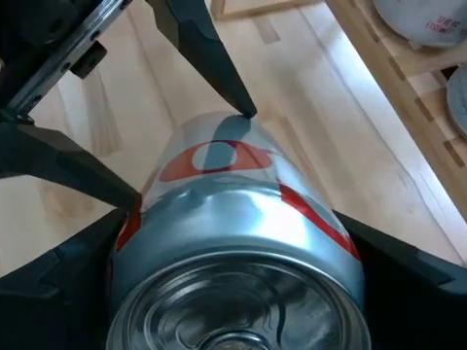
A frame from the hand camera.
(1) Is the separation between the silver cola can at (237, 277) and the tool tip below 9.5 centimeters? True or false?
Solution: true
